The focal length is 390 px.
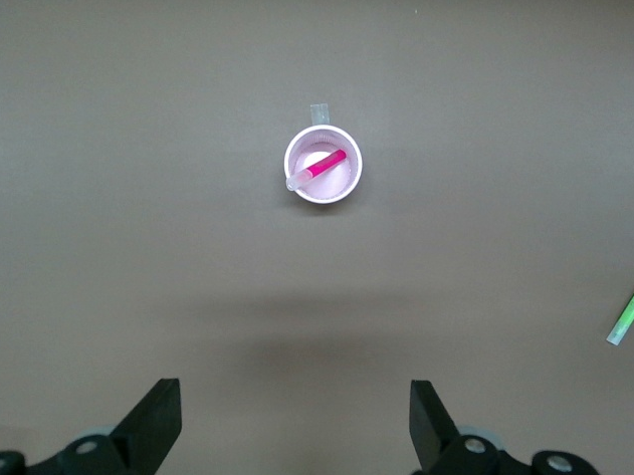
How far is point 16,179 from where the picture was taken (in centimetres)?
52.8

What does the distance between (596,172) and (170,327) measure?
644 millimetres

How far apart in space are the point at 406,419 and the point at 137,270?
45.1 centimetres

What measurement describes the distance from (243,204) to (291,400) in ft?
0.97

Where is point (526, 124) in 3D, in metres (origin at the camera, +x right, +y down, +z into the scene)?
(0.290, -0.157, 0.531)

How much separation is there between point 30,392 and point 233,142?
0.47 m

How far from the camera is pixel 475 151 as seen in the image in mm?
535

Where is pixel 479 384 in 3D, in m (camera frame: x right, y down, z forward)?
(0.245, 0.221, 0.577)

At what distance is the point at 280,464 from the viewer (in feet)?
1.93

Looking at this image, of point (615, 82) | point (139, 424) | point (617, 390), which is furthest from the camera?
point (617, 390)

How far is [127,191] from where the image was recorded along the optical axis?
53.3 cm

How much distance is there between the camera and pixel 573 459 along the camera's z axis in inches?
3.70

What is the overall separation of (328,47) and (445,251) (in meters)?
0.32

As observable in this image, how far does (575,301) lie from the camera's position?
568 mm

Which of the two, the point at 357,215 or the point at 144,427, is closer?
the point at 144,427

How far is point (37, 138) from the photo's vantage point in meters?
0.52

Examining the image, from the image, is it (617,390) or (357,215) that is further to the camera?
(617,390)

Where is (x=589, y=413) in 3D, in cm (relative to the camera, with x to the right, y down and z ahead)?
(41.9, 27.0, 58.5)

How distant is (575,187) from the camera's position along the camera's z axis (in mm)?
544

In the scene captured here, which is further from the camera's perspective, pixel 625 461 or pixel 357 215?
pixel 625 461

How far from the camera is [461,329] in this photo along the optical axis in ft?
1.86

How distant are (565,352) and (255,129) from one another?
559 mm

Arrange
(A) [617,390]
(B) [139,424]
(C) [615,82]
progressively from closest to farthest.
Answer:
(B) [139,424] < (C) [615,82] < (A) [617,390]
